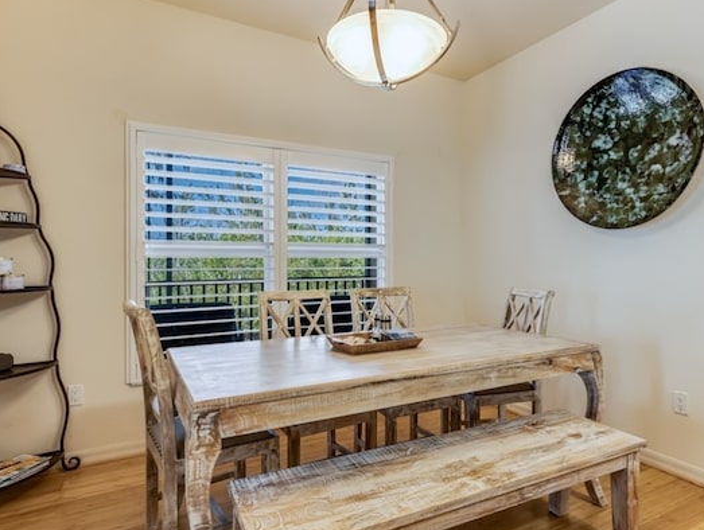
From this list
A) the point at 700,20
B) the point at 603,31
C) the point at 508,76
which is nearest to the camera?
the point at 700,20

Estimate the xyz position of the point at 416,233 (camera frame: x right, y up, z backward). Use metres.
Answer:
(0.57, 0.27, -3.84)

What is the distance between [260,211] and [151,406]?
1671mm

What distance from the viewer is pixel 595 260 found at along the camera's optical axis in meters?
2.91

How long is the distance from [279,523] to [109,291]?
2086mm

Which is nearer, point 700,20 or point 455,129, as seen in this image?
point 700,20

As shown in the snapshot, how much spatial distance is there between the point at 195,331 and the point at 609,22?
11.2 ft

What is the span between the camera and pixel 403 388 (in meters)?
1.63

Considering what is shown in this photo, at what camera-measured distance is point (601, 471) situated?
5.48 ft

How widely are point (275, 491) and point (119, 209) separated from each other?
6.97 feet

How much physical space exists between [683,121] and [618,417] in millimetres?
1828

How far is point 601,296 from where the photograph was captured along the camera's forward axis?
2873mm

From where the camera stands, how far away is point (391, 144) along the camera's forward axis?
3.71 meters

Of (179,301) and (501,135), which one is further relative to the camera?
(501,135)

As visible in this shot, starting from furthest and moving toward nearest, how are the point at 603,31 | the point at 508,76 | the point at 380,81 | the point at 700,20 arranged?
1. the point at 508,76
2. the point at 603,31
3. the point at 700,20
4. the point at 380,81

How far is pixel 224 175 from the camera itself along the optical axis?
10.0ft

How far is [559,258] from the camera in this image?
3.16m

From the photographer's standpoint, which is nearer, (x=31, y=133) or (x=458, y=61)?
(x=31, y=133)

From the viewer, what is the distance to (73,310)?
2669 millimetres

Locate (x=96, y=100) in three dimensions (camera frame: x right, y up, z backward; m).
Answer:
(-1.55, 1.00, -2.74)

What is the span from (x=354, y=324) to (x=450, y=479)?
1.44 metres

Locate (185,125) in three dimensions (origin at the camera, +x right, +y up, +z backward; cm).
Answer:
(-110, 92, -296)

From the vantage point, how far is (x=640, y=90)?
8.51 feet
